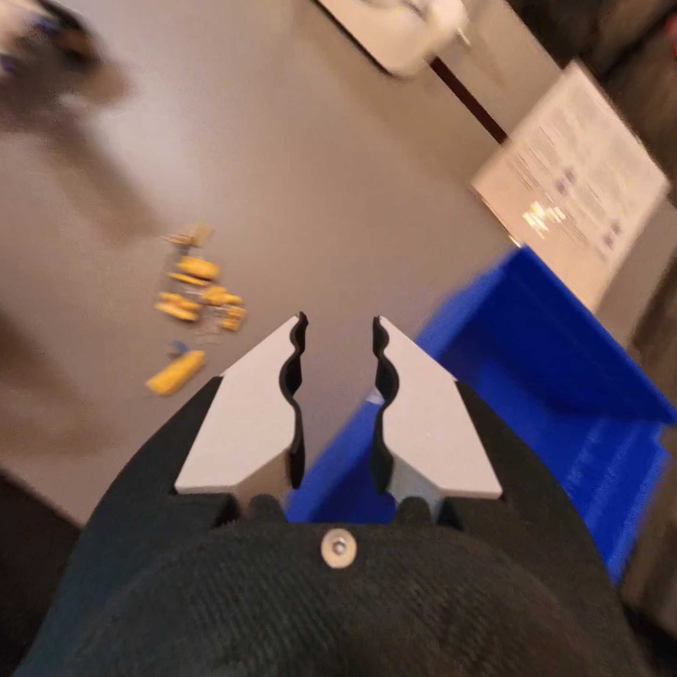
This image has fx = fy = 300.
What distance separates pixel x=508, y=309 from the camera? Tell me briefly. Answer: Maybe 28.6 cm.
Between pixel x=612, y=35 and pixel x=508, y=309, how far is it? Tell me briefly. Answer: About 231.0 cm apart.
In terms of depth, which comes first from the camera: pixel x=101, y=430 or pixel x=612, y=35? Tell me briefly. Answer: pixel x=101, y=430
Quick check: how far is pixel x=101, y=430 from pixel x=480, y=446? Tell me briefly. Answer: Around 28.2 cm.
